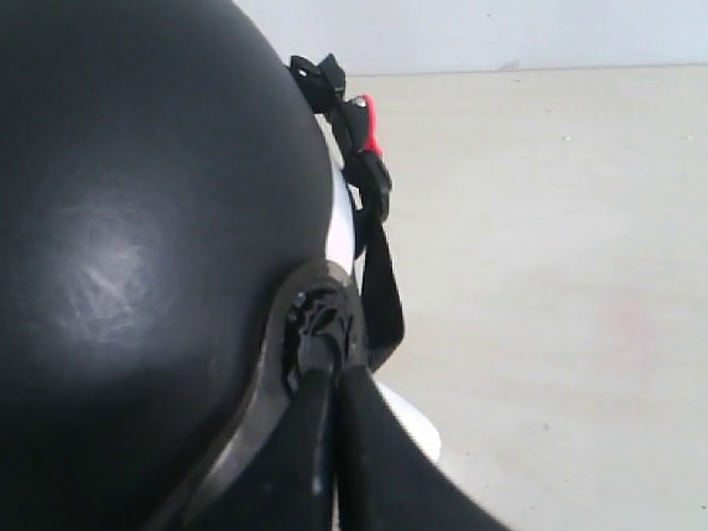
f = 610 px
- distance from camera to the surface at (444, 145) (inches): 25.4
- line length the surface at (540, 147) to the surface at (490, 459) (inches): 12.5
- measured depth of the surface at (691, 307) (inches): 18.0
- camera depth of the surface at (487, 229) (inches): 22.0
